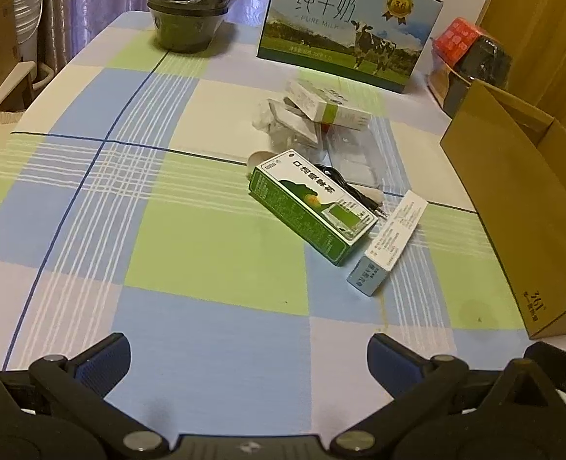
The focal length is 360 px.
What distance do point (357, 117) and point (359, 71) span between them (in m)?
0.242

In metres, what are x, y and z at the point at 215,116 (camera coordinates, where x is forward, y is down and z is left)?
(0.429, -0.140, 0.081)

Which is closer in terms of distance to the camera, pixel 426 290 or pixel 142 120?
pixel 426 290

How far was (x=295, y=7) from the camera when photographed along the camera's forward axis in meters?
0.497

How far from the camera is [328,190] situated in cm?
34.2

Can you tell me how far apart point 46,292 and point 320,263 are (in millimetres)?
231

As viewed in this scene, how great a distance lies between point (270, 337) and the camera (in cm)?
26.2

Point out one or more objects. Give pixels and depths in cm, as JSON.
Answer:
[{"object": "milk gift carton", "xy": [347, 31], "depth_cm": 53.0}, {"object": "green box", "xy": [313, 204], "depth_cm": 32.3}, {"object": "checked tablecloth", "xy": [208, 250], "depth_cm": 30.0}, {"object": "long white box", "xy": [388, 243], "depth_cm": 30.6}, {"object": "dark wrapped bowl", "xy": [188, 11], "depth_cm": 45.1}, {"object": "white-and-green carton", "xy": [327, 102], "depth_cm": 38.8}]

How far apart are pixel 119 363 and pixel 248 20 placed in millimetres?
1543

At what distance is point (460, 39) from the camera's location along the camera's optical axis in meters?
0.552

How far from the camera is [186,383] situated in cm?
22.2

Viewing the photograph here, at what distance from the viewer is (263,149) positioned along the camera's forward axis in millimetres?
408

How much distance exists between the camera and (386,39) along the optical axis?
0.536 meters

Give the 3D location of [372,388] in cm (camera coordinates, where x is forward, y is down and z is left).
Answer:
(25.3, 11.9, -7.0)

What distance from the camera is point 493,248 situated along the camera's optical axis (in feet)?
1.346

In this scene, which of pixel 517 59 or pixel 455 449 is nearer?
pixel 455 449

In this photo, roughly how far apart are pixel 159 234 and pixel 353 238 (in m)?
0.165

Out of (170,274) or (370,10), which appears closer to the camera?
(170,274)
